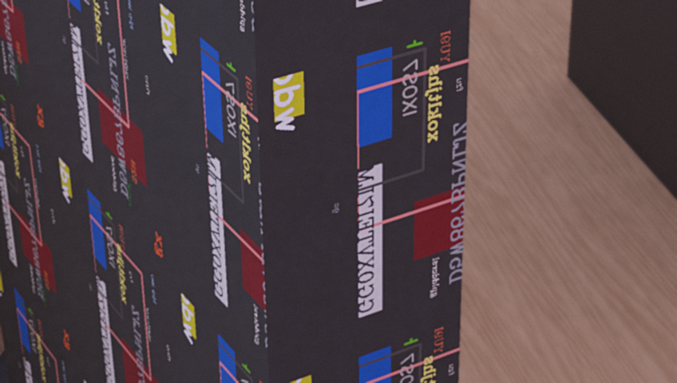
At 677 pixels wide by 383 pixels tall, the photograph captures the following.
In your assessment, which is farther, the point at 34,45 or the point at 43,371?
the point at 43,371

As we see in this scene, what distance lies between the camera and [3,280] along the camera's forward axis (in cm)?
57.2

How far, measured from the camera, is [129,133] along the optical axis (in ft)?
1.38

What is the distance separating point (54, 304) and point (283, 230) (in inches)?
6.94

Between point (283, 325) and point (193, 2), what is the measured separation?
0.245 ft

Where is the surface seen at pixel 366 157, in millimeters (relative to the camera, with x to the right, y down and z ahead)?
(6, -7, 370)

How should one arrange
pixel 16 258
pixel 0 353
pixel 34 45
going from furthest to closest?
pixel 0 353, pixel 16 258, pixel 34 45

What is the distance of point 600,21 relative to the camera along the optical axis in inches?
106.91

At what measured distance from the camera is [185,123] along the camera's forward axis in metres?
0.39

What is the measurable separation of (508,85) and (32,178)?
240.1 cm

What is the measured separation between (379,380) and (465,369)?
1814 millimetres

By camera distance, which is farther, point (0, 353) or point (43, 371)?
point (0, 353)

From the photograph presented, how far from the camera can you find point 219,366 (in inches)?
16.17

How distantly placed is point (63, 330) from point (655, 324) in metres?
1.83

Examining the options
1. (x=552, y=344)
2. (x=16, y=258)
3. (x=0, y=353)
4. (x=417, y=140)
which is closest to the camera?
(x=417, y=140)

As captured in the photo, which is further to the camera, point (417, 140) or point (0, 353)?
point (0, 353)

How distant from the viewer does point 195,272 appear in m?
0.41

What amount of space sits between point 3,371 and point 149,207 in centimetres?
25.3

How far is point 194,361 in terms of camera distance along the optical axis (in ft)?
1.40

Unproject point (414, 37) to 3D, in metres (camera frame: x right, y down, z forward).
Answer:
(0.016, -0.033, 0.362)

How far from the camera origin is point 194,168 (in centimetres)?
38.9

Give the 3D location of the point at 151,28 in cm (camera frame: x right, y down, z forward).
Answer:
(-4.3, -3.7, 38.9)

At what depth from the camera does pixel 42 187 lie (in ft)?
1.64
